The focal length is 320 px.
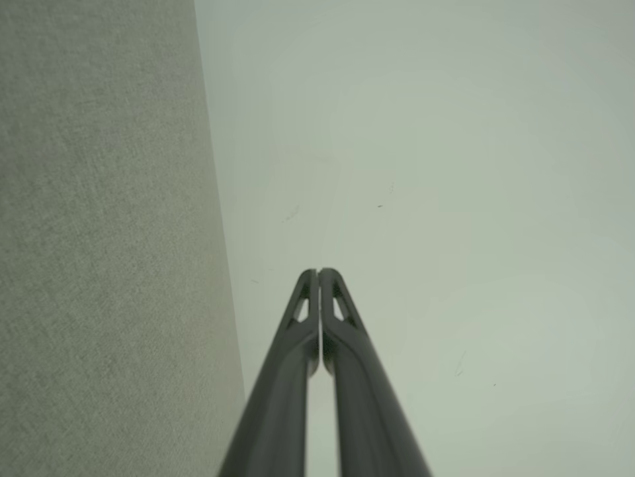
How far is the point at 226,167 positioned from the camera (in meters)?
0.573

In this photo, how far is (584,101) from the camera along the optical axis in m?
0.500

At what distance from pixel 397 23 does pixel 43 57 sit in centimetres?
48.6

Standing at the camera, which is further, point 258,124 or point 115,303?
point 258,124

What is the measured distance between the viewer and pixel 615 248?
58.7cm

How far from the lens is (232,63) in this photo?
1.651ft

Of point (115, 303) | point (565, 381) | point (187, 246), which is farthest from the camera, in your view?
point (565, 381)

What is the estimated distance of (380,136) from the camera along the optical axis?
55.7 centimetres

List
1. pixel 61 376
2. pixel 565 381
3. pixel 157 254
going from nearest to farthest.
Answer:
pixel 61 376, pixel 157 254, pixel 565 381

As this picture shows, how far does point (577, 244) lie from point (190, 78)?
0.687 m

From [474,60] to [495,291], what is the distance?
43.8cm

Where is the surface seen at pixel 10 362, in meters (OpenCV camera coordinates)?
(-0.124, 0.050, 0.120)

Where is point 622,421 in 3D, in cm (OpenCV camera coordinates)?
(76.6, 45.9, 76.1)

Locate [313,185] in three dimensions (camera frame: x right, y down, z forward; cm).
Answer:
(-0.8, -9.5, 59.3)

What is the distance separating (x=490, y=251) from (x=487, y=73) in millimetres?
319

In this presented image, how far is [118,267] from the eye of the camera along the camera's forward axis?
0.607ft

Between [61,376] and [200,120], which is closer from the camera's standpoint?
[61,376]

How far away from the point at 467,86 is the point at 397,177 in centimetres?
17.5

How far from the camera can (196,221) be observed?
0.988ft

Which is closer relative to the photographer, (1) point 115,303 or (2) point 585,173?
(1) point 115,303

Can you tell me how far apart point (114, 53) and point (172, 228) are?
0.395ft

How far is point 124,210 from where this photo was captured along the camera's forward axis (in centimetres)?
19.2

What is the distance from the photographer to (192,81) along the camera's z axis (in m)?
0.299
